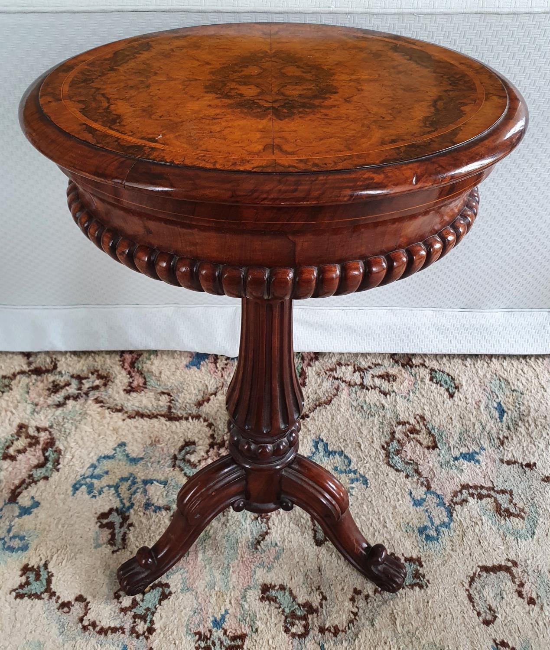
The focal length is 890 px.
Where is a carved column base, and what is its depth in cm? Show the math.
Pixel: (264, 461)
Edge pixels: (258, 510), (261, 287)
Apparent size = sqrt((261 - 258)^2 + (510 - 287)^2) = 223 px
True size: about 29.5 cm
Depth = focal length * true size / apparent size = 890 * 29.5 / 223 = 117.7 cm
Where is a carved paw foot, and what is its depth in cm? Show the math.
Pixel: (385, 569)
Edge pixels: (370, 547), (398, 590)
Apparent size = sqrt((398 - 370)^2 + (590 - 547)^2) = 51 px
True size: about 6.8 cm
Depth = focal length * true size / apparent size = 890 * 6.8 / 51 = 118.7 cm
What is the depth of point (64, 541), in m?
1.263
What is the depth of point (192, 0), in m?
1.285
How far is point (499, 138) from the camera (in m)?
0.848
